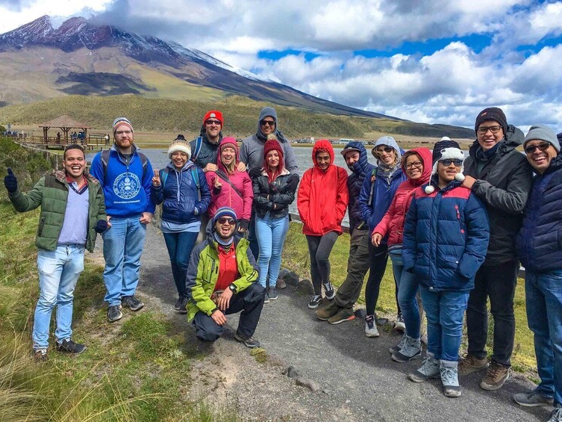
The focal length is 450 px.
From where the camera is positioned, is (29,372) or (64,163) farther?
(64,163)

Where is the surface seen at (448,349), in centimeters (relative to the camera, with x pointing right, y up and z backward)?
(143, -119, -383)

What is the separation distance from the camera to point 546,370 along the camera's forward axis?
369 centimetres

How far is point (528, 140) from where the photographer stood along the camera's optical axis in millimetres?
3410

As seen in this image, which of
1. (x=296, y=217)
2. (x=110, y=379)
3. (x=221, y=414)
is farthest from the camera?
(x=296, y=217)

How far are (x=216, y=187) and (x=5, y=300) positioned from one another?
8.82 feet

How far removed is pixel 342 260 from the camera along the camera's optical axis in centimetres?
1182

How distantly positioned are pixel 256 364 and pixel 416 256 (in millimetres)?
1813

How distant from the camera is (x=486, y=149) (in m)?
3.71

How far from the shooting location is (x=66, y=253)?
413cm

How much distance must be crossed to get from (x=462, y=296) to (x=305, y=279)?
3247 millimetres

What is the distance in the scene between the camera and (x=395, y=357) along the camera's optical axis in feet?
14.8

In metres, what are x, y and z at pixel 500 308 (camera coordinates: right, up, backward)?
(1.87, -0.83, -3.81)

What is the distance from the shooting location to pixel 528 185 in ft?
11.3

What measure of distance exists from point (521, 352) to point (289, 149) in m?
4.32

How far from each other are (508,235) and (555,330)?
77 cm

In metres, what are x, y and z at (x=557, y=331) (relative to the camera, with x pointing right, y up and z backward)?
(2.07, -0.91, -3.36)

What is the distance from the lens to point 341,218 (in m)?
5.27

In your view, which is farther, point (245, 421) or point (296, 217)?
point (296, 217)

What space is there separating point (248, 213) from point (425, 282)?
228 cm

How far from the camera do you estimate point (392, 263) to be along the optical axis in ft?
14.3

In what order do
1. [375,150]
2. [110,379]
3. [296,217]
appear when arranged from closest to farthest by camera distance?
1. [110,379]
2. [375,150]
3. [296,217]

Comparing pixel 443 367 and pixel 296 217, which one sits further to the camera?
pixel 296 217
